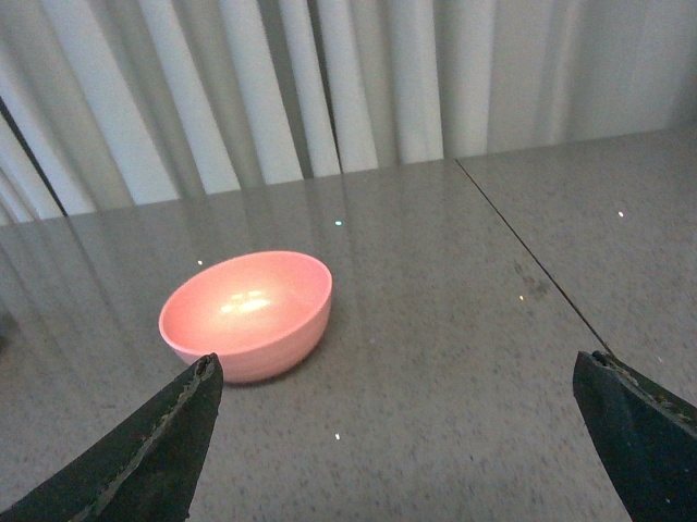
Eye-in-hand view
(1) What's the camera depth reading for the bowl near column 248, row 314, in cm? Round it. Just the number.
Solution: 40
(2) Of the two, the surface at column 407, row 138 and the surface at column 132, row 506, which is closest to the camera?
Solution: surface at column 132, row 506
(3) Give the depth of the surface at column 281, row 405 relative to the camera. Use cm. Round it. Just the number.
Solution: 31
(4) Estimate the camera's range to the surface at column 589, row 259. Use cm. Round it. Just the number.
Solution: 41
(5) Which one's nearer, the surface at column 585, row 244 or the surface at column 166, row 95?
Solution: surface at column 585, row 244
